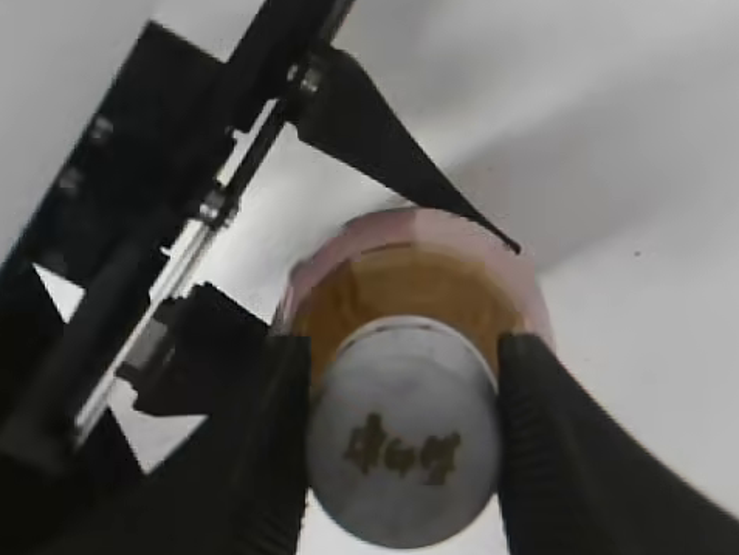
The straight-line distance between the cap at [403, 459] and point [250, 537] is 3.7 cm.
When point [109, 239] and point [186, 413] are compared by camera distance, the farther is point [186, 413].
The estimated depth of the cap at [403, 459] from the camera is 11.2 cm.
Seen from the camera, point [298, 276] lies at a depth of 17.6 cm.
Measured from the camera, point [10, 39] is 11.2 cm away.
The range from the camera to point [521, 394] is 9.8 cm.
In this photo, of point [250, 537] and point [543, 313], the one closer to the camera is point [250, 537].
Straight-line distance, point [186, 413] to point [109, 239]: 5.3 cm.
